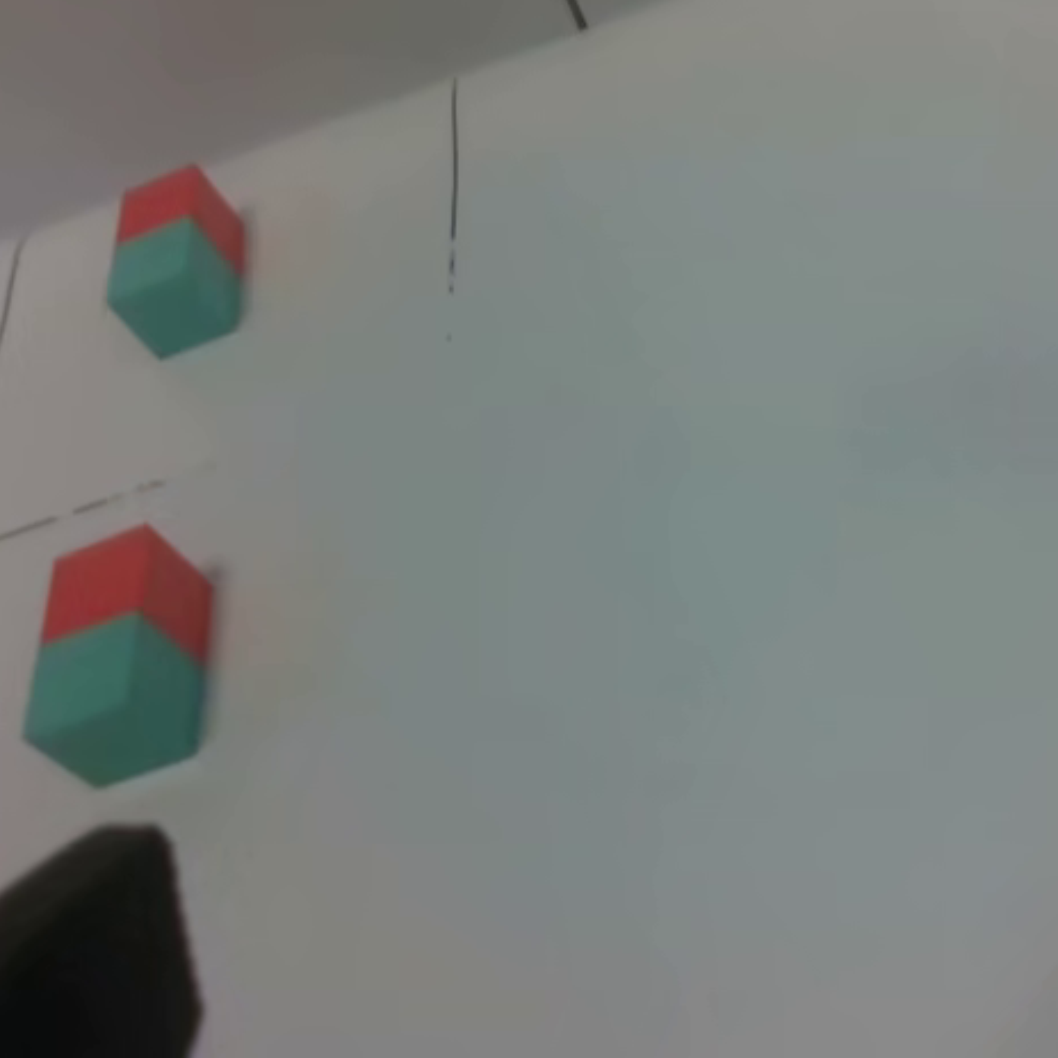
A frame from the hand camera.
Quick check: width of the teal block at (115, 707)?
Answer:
The span of the teal block at (115, 707) from edge to edge is 2.5 inches.
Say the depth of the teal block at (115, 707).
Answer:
The distance from the camera to the teal block at (115, 707) is 17.7 inches.
